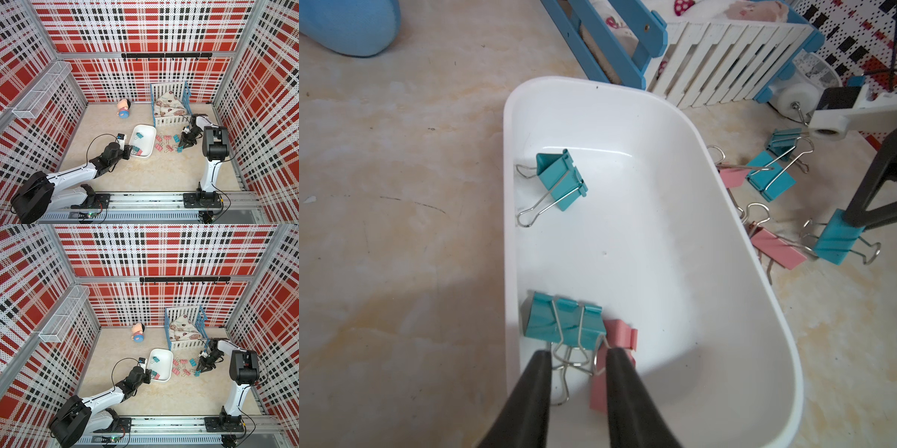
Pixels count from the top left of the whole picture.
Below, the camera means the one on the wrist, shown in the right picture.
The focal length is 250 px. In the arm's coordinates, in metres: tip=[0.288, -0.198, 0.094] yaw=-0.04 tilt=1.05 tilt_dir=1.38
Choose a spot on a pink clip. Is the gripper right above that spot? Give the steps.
Pink clip: at (620, 337)
Where the gripper would land: (541, 373)
Offset right in the picture ≈ 0.047 m
Offset up in the picture ≈ 0.019 m
Picture right, in the arm's axes = (cos(yaw), sin(yaw)) = (cos(-0.04), sin(-0.04)) = (0.999, -0.040)
Picture up, in the arm's axes = (-sin(yaw), cos(yaw)) = (0.040, 0.999)
Move = offset right · picture right + offset up · picture up = 0.047 · (0.999, -0.040) + 0.019 · (0.040, 0.999) = (0.048, 0.017) m
Goal = tip + move = (0.288, -0.198) + (0.048, 0.017) = (0.336, -0.181) m
Distance to move = √(0.048² + 0.017²) = 0.051 m
Lined up (within 0.02 m)? 0.051 ≥ 0.02, so no
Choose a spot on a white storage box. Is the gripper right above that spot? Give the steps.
White storage box: at (660, 252)
Where the gripper would land: (541, 373)
Offset right in the picture ≈ 0.100 m
Offset up in the picture ≈ 0.090 m
Picture right, in the arm's axes = (cos(yaw), sin(yaw)) = (cos(-0.04), sin(-0.04)) = (0.999, -0.040)
Picture up, in the arm's axes = (-sin(yaw), cos(yaw)) = (0.040, 0.999)
Move = offset right · picture right + offset up · picture up = 0.100 · (0.999, -0.040) + 0.090 · (0.040, 0.999) = (0.104, 0.086) m
Goal = tip + move = (0.288, -0.198) + (0.104, 0.086) = (0.392, -0.112) m
Distance to move = √(0.104² + 0.086²) = 0.135 m
Lined up (within 0.02 m)? 0.135 ≥ 0.02, so no
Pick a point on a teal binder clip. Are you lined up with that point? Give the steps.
Teal binder clip: at (559, 180)
Where the gripper would land: (541, 373)
Offset right in the picture ≈ -0.002 m
Offset up in the picture ≈ 0.118 m
Picture right, in the arm's axes = (cos(yaw), sin(yaw)) = (cos(-0.04), sin(-0.04)) = (0.999, -0.040)
Picture up, in the arm's axes = (-sin(yaw), cos(yaw)) = (0.040, 0.999)
Move = offset right · picture right + offset up · picture up = -0.002 · (0.999, -0.040) + 0.118 · (0.040, 0.999) = (0.003, 0.118) m
Goal = tip + move = (0.288, -0.198) + (0.003, 0.118) = (0.291, -0.080) m
Distance to move = √(0.003² + 0.118²) = 0.118 m
Lined up (within 0.02 m)? 0.118 ≥ 0.02, so no
